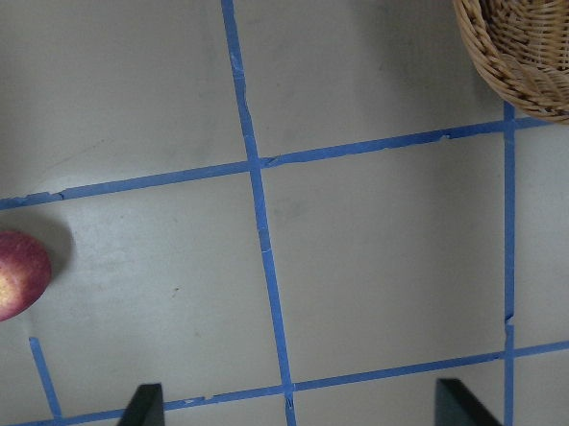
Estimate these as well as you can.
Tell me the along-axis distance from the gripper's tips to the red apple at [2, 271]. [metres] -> 0.205
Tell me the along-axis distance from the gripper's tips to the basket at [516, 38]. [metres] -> 0.239
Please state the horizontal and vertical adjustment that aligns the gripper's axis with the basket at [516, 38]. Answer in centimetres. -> 20.1 to the right, 19.5 up
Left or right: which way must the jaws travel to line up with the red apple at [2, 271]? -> left
